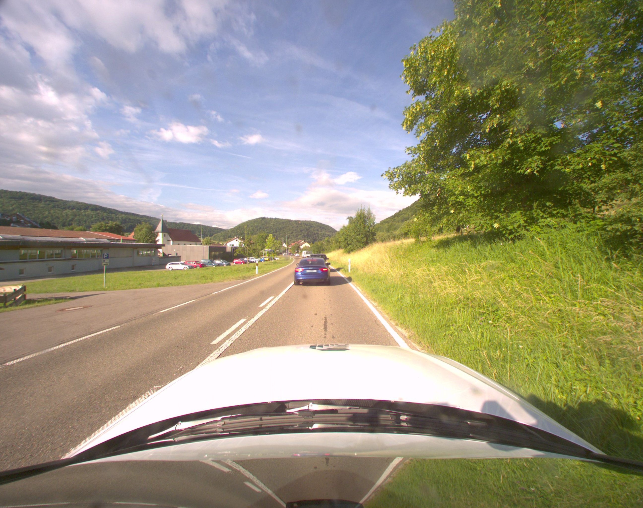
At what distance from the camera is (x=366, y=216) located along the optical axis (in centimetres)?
4076

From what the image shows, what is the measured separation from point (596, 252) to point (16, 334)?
12529 mm

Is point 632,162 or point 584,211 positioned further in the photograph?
point 584,211

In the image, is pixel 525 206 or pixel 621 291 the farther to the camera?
pixel 525 206

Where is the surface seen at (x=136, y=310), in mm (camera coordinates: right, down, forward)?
(-5581, 1679, 7082)

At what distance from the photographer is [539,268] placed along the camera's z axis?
563 cm

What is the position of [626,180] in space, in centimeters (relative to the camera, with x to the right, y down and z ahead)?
(576, -137, 462)

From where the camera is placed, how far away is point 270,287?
11450 millimetres

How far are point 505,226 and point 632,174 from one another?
4030 millimetres

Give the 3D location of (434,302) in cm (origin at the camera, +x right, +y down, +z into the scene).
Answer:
(289, 131, 637)

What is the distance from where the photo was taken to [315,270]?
37.1ft

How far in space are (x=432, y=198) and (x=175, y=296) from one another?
40.0 feet

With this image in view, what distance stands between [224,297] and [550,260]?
9.81m

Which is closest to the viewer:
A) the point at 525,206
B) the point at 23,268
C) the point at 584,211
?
the point at 584,211

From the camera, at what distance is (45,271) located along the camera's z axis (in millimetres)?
33439

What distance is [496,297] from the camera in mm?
5445

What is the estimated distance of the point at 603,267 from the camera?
14.1 ft

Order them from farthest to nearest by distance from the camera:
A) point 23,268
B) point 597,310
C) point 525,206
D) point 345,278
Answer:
point 23,268 > point 345,278 > point 525,206 > point 597,310

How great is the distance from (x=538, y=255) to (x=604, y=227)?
234cm

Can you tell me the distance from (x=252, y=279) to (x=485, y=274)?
12512 millimetres

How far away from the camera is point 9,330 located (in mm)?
5644

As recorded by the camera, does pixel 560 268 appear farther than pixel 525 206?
No

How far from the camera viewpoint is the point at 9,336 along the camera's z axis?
5.07m
